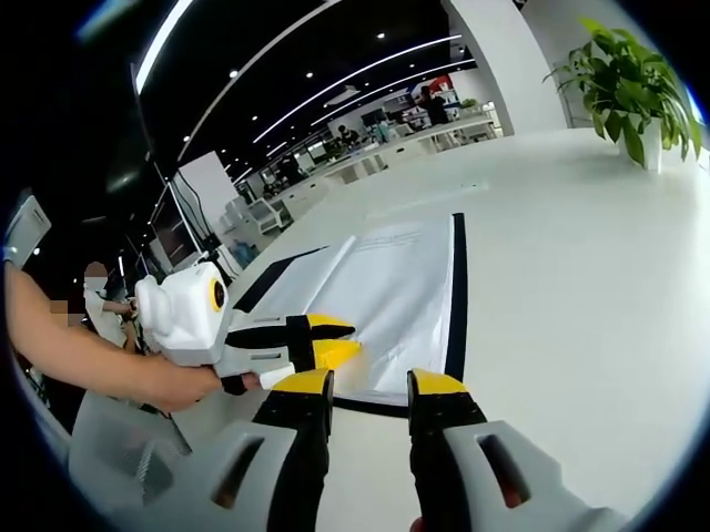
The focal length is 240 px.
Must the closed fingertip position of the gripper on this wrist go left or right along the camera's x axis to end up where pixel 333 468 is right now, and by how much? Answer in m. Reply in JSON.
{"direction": "left", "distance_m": 0.027}

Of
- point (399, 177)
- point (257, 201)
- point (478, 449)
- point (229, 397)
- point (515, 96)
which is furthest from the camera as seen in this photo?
point (257, 201)

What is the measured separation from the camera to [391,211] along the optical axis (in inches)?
20.26

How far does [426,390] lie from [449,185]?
0.511m

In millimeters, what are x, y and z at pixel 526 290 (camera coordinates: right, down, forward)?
(152, 19, 182)

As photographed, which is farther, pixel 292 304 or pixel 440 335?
pixel 292 304

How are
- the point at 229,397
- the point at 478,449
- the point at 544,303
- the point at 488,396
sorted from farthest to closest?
the point at 229,397 > the point at 544,303 > the point at 488,396 > the point at 478,449

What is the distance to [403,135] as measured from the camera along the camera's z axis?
118.03 inches

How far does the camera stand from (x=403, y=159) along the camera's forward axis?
219.4cm

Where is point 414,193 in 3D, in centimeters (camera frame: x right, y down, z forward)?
(12.5, -19.5, 55.6)

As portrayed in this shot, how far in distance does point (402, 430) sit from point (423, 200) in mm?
455

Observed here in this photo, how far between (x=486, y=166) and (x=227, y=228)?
434.3 cm

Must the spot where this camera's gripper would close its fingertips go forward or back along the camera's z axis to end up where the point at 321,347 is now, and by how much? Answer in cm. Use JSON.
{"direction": "forward", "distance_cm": 7.0}

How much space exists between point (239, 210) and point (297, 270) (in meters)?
3.643

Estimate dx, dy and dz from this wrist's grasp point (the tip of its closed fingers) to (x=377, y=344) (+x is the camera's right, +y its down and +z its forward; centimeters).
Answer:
(0.8, 0.4, 7.9)

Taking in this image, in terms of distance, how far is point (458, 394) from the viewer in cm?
7.9

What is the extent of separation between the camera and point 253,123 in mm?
3935

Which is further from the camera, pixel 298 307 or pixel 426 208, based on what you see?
pixel 426 208

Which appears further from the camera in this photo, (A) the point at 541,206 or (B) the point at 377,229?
(B) the point at 377,229

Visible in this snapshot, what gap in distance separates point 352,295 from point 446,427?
233 millimetres

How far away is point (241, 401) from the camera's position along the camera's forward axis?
0.223 metres

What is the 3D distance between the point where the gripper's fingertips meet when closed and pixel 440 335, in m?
0.081

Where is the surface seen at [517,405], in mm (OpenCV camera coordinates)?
(102, 89, 112)

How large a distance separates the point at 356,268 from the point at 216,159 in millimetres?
5264

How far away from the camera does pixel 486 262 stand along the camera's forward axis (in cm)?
24.1

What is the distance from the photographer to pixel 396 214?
0.483 m

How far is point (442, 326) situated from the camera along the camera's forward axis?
0.188 meters
